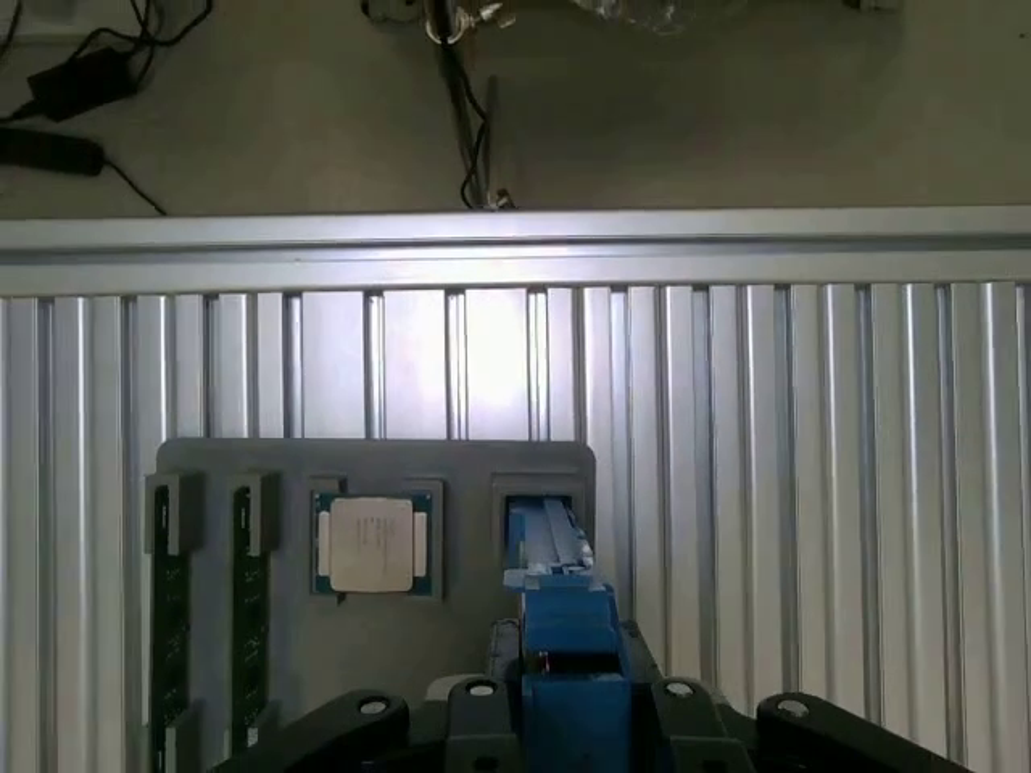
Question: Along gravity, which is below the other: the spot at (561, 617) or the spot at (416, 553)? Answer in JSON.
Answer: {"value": "spot at (416, 553)"}

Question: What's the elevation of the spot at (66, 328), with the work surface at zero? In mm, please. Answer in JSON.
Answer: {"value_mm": 0}

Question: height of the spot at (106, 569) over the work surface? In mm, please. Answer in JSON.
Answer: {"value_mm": 0}

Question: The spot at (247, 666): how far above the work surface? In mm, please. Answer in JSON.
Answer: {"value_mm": 20}

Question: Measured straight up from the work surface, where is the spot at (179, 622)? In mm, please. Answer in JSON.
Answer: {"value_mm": 15}

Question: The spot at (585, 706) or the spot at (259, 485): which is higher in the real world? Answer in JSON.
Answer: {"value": "spot at (585, 706)"}

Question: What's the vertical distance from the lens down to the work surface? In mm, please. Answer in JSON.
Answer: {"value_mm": 305}

